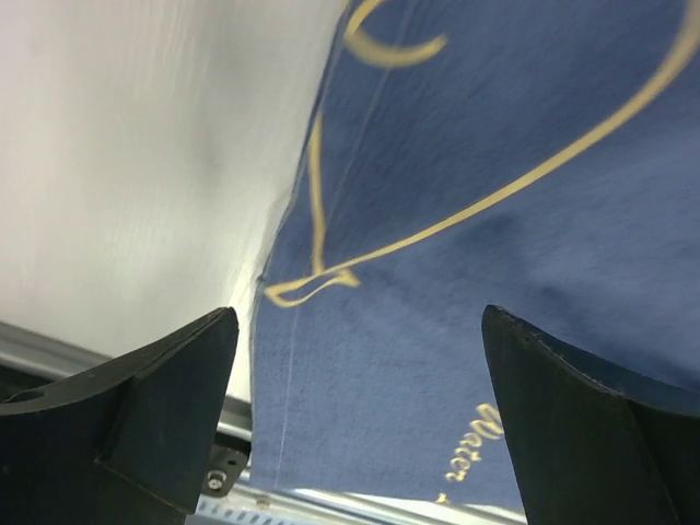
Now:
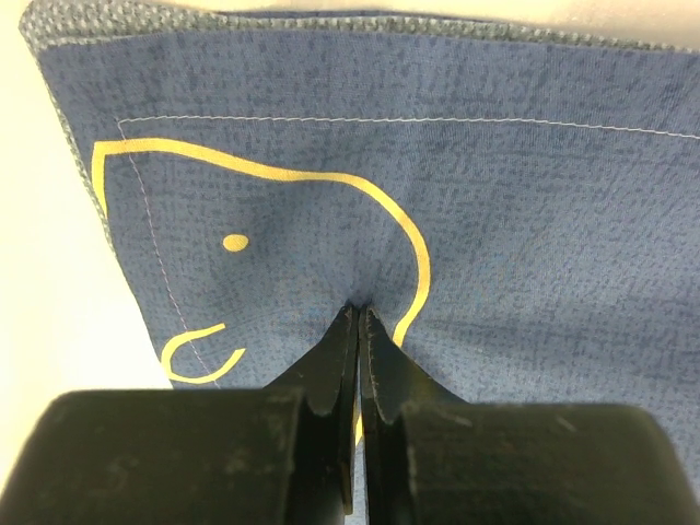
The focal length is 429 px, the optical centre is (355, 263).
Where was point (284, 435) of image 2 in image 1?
on the gripper
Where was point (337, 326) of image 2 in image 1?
on the gripper
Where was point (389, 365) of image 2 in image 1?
on the gripper
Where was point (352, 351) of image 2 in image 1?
on the gripper
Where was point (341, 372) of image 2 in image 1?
on the gripper
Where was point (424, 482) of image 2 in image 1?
on the gripper
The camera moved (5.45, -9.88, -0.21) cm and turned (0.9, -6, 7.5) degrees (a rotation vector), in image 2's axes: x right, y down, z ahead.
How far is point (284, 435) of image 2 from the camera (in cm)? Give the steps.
Match in image 1: it moves with the camera, so can't triangulate
Depth ≈ 3.3 cm
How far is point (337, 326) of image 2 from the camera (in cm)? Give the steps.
Match in image 1: it moves with the camera, so can't triangulate
Depth ≈ 12.2 cm
